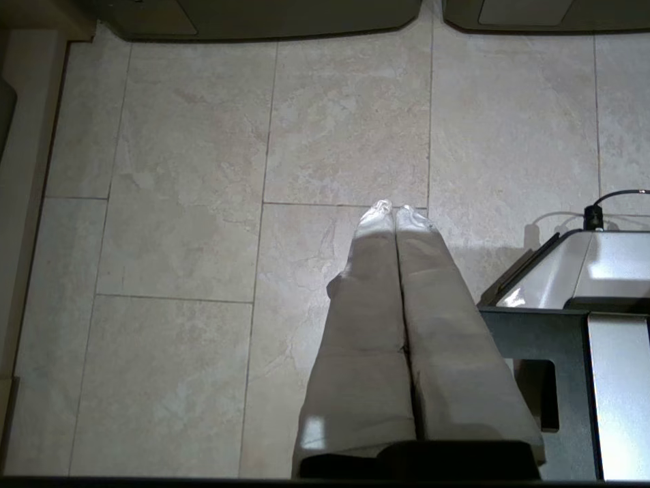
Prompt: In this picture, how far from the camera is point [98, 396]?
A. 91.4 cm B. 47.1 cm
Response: A

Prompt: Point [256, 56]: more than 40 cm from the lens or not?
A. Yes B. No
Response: A

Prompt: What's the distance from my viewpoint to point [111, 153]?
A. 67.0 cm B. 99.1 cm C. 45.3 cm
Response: B

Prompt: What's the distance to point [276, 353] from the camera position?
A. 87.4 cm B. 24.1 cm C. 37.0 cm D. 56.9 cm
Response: A

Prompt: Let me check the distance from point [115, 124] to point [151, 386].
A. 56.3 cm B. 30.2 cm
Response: A

